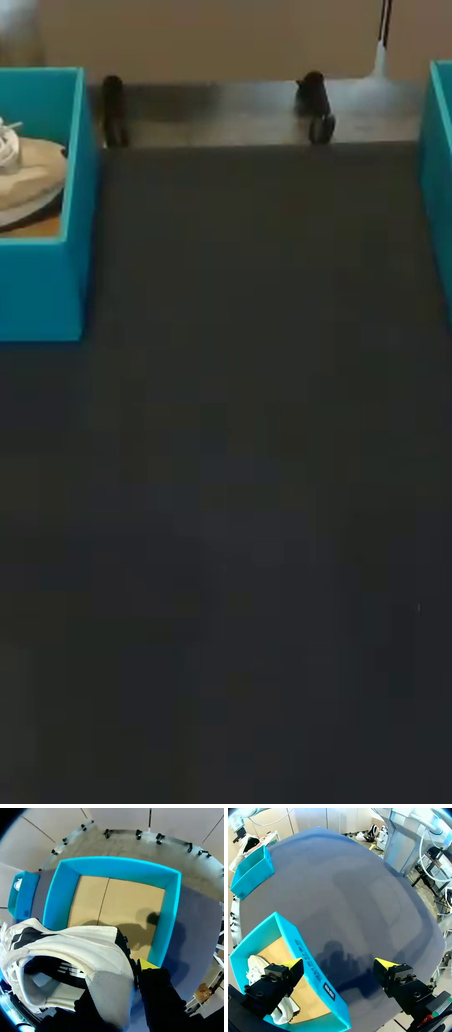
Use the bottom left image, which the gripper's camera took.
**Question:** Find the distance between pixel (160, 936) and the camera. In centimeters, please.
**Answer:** 23.2 centimeters

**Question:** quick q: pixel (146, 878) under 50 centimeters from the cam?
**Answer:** yes

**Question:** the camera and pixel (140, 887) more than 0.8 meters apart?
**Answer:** no

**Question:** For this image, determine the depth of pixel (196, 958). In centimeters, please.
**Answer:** 26.6 centimeters

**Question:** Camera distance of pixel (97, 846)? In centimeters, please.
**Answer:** 126.8 centimeters

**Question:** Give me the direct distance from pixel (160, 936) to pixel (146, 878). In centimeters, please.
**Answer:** 18.1 centimeters

